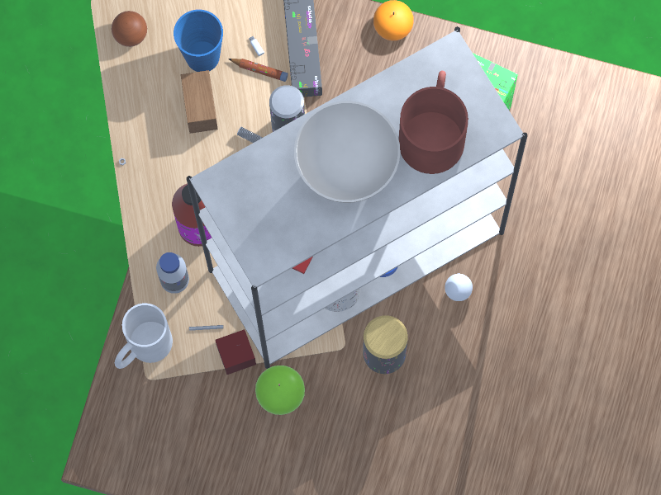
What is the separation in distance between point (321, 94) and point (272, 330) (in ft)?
1.502

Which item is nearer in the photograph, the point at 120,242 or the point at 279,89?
the point at 279,89

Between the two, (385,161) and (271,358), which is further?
(271,358)

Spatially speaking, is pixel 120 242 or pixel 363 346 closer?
pixel 363 346

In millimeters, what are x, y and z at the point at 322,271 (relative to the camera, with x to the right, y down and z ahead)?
(-11, 34, 3276)

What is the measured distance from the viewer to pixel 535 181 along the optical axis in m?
3.664

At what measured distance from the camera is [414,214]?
3296mm

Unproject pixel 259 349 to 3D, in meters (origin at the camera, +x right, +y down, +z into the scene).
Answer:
(-0.110, 0.157, 3.589)

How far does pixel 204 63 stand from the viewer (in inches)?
143.67

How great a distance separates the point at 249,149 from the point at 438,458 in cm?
66.6

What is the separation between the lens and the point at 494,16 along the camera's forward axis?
4.532m

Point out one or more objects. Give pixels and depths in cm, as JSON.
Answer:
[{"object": "marker", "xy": [260, 68], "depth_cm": 369.6}, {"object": "bottle", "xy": [172, 272], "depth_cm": 352.4}]

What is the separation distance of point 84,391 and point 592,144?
1180 millimetres

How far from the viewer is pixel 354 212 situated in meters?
3.125

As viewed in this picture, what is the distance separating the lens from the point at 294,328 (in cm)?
359.6

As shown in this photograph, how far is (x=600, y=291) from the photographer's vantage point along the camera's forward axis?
3617 millimetres

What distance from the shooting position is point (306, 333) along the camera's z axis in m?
3.594

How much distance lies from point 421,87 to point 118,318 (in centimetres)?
71.3
